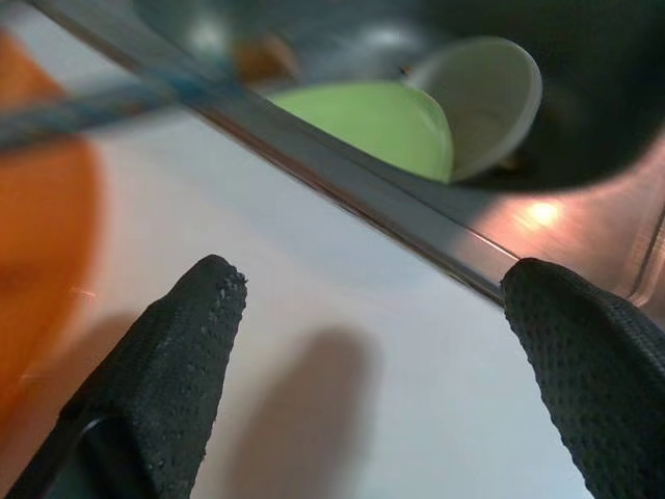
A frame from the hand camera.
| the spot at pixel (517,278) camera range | 97 mm |
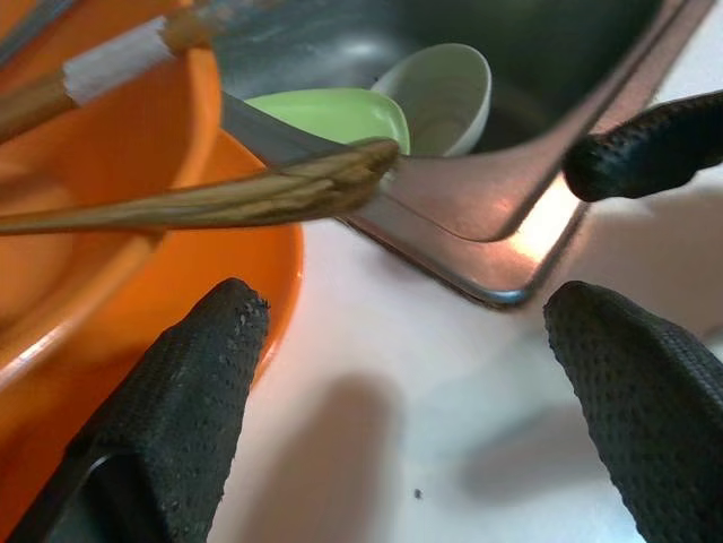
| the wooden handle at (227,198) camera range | 99 mm |
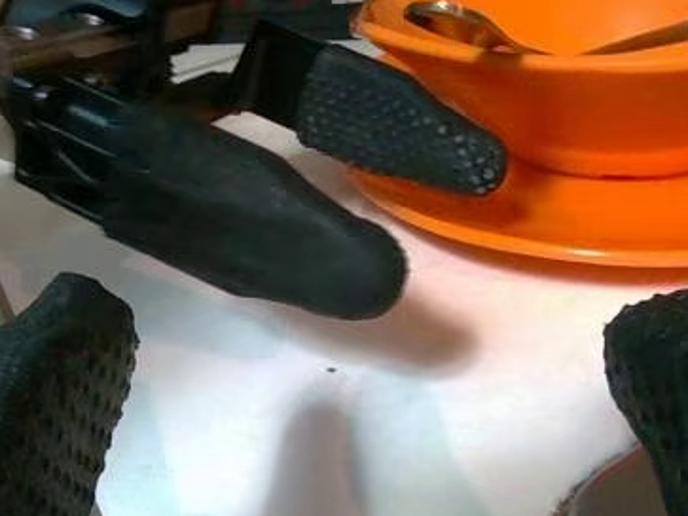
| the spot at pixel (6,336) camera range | 79 mm |
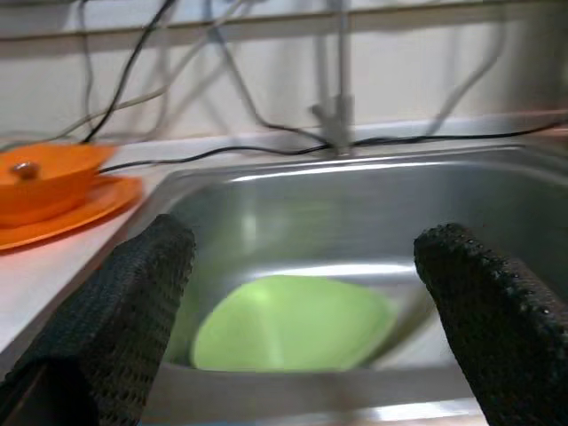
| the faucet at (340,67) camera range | 494 mm |
